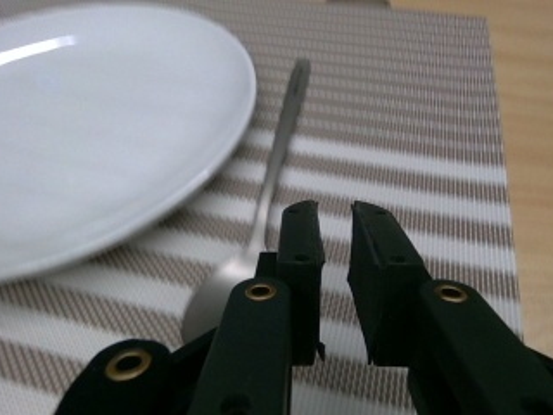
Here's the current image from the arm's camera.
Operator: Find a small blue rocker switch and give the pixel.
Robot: No small blue rocker switch in view
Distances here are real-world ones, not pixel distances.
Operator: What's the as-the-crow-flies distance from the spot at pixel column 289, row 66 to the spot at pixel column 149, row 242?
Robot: Approx. 139 millimeters
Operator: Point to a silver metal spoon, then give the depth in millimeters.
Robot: column 270, row 185, 172 millimeters
